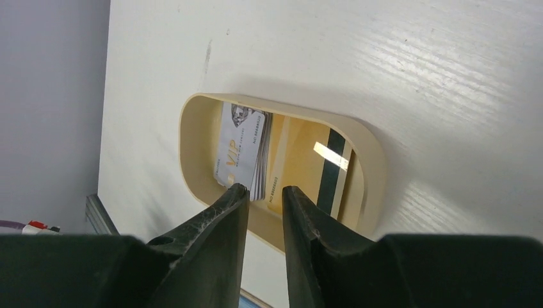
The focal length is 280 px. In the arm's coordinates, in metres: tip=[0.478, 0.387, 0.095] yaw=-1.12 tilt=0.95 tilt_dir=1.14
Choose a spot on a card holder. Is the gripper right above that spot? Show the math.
Card holder: at (308, 147)
Spot straight below the gripper: (329, 164)
Gap right in the picture ≈ -0.018 m
Gap up in the picture ≈ 0.011 m
Picture right, in the arm's axes = (cos(yaw), sin(yaw)) = (cos(-1.12), sin(-1.12)) = (0.436, -0.900)
Picture up, in the arm's axes = (-sin(yaw), cos(yaw)) = (0.900, 0.436)
Move = gap right · picture right + gap up · picture up = -0.018 · (0.436, -0.900) + 0.011 · (0.900, 0.436) = (0.002, 0.021) m
New position = tip + move = (0.478, 0.387) + (0.002, 0.021) = (0.480, 0.408) m
Length of the move = √(0.002² + 0.021²) = 0.021 m
Lined up (within 0.02 m)? 0.021 ≥ 0.02, so no
